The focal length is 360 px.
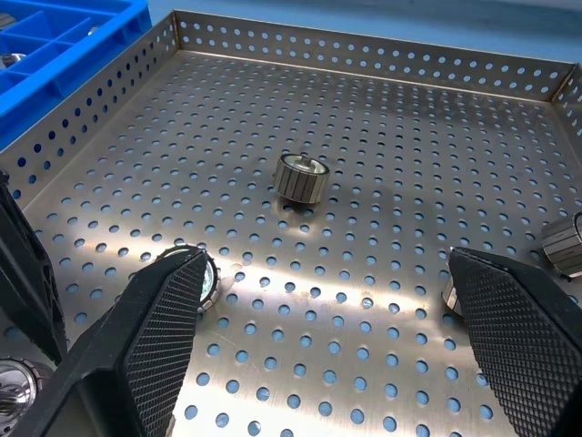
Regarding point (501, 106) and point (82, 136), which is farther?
point (501, 106)

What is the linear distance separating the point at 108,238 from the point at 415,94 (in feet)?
1.088

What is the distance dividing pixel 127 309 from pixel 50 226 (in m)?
0.217

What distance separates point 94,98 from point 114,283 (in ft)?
0.560

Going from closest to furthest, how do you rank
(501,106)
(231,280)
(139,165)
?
(231,280)
(139,165)
(501,106)

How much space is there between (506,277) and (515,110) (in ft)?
1.228

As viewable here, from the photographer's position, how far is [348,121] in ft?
1.135

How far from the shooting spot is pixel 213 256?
235 millimetres

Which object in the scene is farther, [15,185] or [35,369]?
[15,185]

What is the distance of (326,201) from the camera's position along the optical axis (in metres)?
0.273

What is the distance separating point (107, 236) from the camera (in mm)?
240

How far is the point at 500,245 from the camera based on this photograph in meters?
0.256

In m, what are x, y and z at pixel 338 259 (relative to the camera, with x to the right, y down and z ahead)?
(0.036, 0.028, 0.240)

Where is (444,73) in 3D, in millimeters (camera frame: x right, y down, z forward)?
(172, -156, 385)

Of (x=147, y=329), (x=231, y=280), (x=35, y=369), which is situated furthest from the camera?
(x=231, y=280)

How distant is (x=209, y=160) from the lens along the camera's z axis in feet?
0.971

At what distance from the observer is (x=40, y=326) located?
0.468 feet

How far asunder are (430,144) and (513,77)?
0.457 feet

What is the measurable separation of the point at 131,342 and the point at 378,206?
23.7cm

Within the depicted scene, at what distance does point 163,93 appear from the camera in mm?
362

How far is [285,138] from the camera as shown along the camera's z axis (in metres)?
0.323

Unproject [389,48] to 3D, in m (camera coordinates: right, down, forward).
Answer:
(0.110, -0.178, 0.377)

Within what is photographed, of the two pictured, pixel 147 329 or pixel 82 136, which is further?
pixel 82 136
